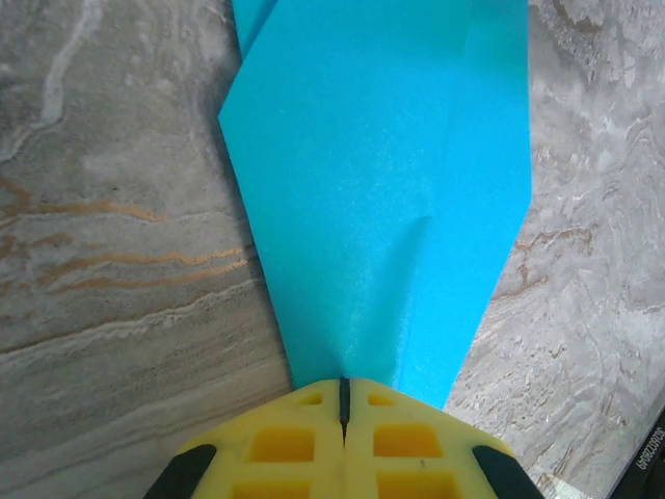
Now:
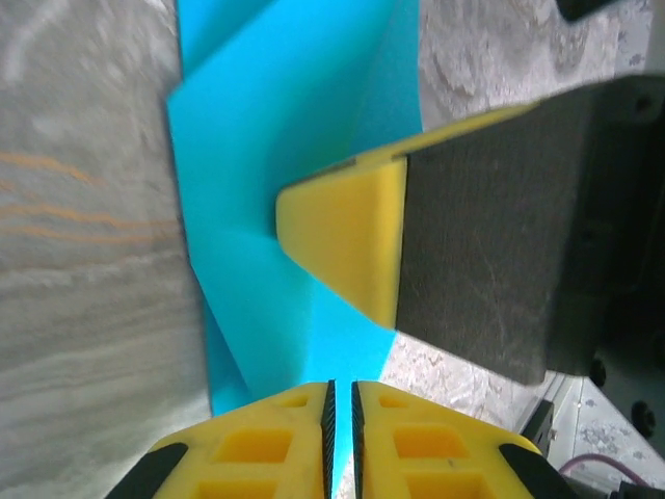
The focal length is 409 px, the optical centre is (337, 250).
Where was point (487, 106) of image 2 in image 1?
[621, 37]
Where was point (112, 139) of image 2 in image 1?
[171, 165]
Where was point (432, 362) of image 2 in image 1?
[553, 354]
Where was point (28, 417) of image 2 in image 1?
[124, 470]
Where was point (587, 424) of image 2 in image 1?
out of view
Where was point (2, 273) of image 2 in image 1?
[76, 332]
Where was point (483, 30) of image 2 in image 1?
out of view
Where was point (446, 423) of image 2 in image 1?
on the gripper
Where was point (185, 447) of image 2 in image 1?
on the gripper
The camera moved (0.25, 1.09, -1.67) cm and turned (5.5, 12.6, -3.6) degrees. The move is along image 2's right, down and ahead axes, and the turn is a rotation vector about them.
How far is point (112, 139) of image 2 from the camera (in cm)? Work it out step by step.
Same point in image 1: (171, 165)
Lens distortion: small
Corrected for the turn = (171, 165) rotated by (-5.5, -12.6, 3.6) degrees = (64, 183)
Disparity in x = 64 - 112 = -48 px
Pixels from centre = 64 - 337 = -273 px
Depth = (focal length · move right - pixels from centre · move ahead) / disparity = (409 · 0.25 - (-273) · (-1.67)) / (-48) = (102.25 - 455.91) / (-48) = -353.66 / (-48) = 7.4 cm
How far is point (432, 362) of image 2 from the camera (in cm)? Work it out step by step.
Same point in image 1: (553, 354)
Lens distortion: small
Corrected for the turn = (553, 354) rotated by (-5.5, -12.6, 3.6) degrees = (445, 396)
Disparity in y = 396 - 362 = 34 px
Pixels from centre = 396 - 250 = 146 px
Depth = (focal length · move down - pixels from centre · move ahead) / disparity = (409 · 1.09 - 146 · (-1.67)) / 34 = (445.81 - (-243.82)) / 34 = 689.63 / 34 = 20.3 cm
